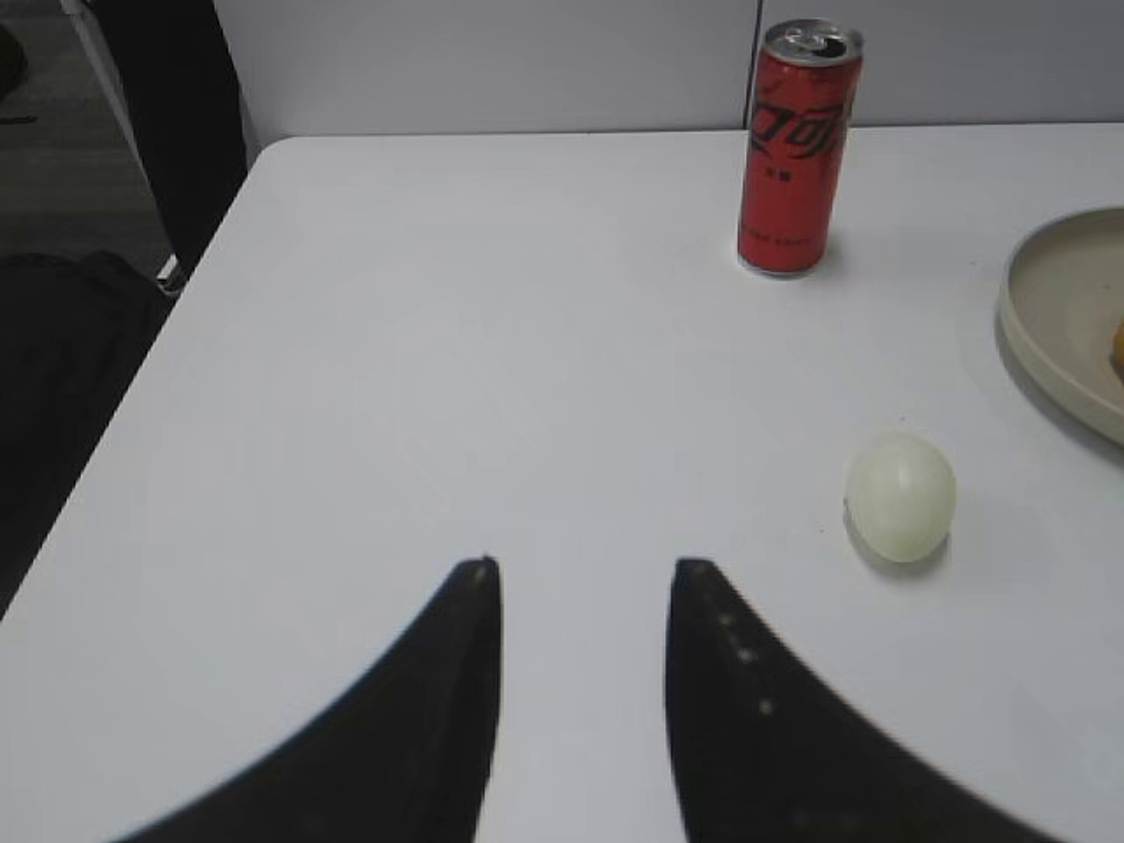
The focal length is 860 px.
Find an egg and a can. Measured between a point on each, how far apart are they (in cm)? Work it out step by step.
Egg: at (900, 497), depth ~ 35.5 cm
Can: at (803, 148), depth ~ 46.7 cm
Difference across the image ~ 17.5 cm
Depth difference = 46.7 - 35.5 = 11.2 cm
Distance = sqrt(difference across the image**2 + depth difference**2) = sqrt(17.5**2 + 11.2**2) = 20.8 cm
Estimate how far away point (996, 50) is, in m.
0.591
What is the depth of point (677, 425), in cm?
44.2
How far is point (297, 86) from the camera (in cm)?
65.9
